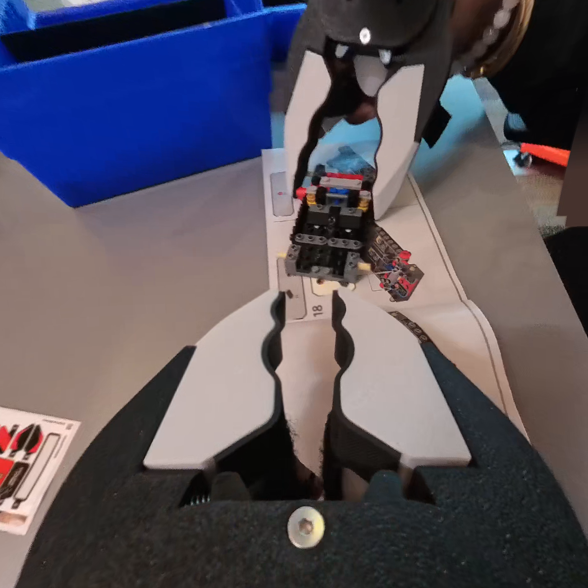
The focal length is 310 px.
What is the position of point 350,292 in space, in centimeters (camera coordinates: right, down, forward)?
(2.3, 0.0, 12.1)

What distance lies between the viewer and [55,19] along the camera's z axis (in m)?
0.38

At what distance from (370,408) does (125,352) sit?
0.18 metres

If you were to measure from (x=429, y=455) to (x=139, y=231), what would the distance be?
0.26 metres

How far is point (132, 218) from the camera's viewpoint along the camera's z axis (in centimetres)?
26.9

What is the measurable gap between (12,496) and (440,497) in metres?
0.21

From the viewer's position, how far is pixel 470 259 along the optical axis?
21.3cm

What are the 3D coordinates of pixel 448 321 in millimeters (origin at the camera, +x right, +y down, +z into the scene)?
(97, 17, 187)

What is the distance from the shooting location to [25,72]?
0.655 ft

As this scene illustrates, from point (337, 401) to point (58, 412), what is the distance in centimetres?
18.7

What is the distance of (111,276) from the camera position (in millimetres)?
236

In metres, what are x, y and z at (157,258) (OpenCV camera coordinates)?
(-0.102, -0.026, 0.241)

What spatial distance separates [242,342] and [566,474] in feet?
0.56

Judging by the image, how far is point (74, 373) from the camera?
0.19 meters

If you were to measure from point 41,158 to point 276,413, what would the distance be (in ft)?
0.91

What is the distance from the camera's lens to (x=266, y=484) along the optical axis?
0.15 meters

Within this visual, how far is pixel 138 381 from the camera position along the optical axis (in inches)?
7.38

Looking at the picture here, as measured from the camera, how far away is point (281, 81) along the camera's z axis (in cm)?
38.0
